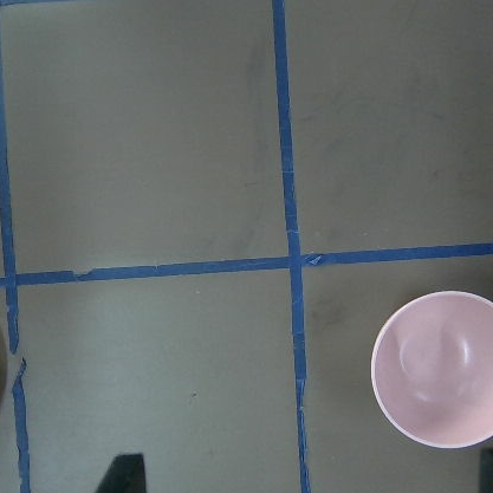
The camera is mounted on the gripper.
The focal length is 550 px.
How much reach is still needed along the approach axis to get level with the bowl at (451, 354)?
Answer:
29.8 cm.
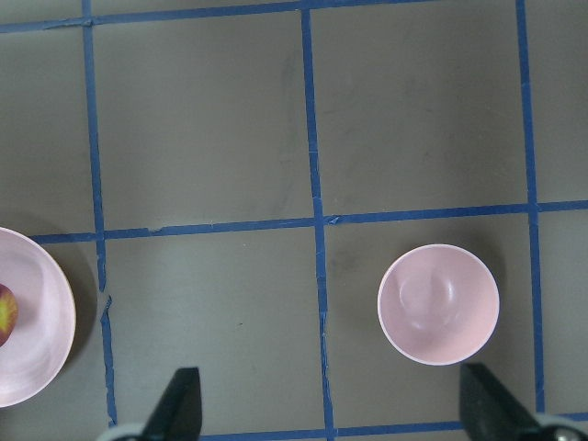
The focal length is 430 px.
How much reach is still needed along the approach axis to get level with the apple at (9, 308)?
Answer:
27.9 cm.
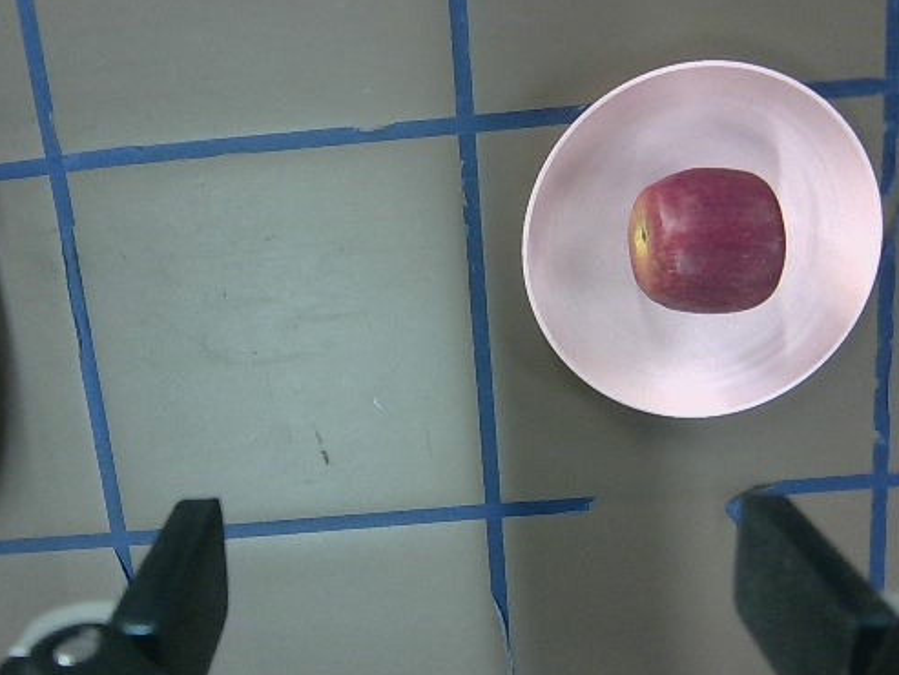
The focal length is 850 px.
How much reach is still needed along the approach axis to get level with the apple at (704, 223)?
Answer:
27.0 cm.
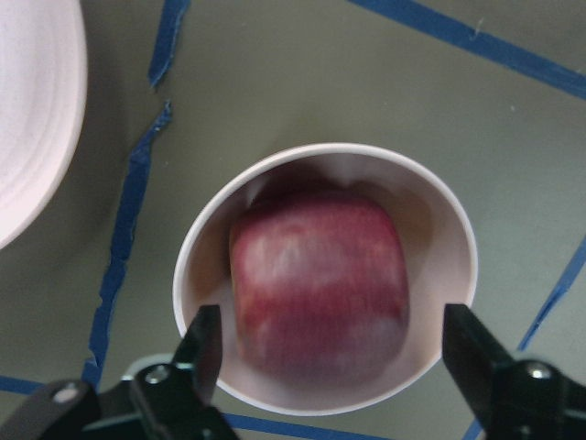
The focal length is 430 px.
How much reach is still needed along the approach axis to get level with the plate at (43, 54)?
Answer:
2.3 cm.
